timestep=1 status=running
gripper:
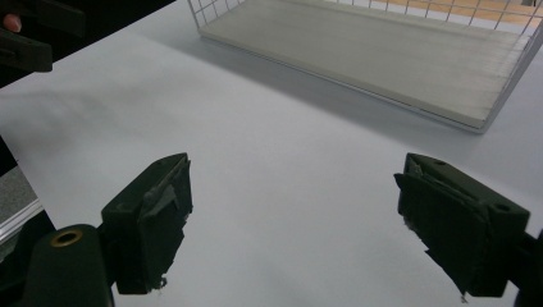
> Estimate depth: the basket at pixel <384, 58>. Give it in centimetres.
31
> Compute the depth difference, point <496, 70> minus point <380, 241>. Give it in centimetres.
8
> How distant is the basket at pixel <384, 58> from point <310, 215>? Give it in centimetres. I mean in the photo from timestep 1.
21
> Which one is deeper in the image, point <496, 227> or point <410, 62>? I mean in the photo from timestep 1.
point <410, 62>
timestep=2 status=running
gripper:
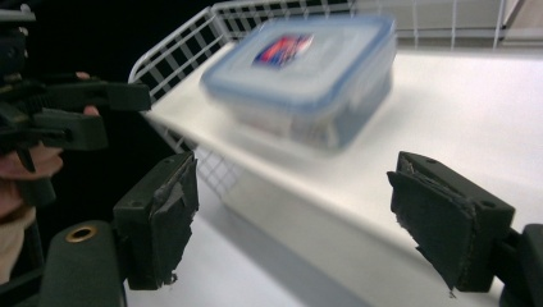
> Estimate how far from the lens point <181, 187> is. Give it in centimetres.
9
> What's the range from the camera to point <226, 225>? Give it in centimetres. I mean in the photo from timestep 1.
23
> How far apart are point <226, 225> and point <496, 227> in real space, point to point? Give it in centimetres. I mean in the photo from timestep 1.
19
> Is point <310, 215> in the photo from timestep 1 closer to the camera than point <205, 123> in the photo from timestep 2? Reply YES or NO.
YES
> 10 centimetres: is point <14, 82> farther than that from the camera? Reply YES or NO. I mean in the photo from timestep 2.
YES
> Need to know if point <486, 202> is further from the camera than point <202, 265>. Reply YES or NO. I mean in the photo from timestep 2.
NO
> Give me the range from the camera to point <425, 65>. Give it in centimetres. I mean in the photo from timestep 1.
29
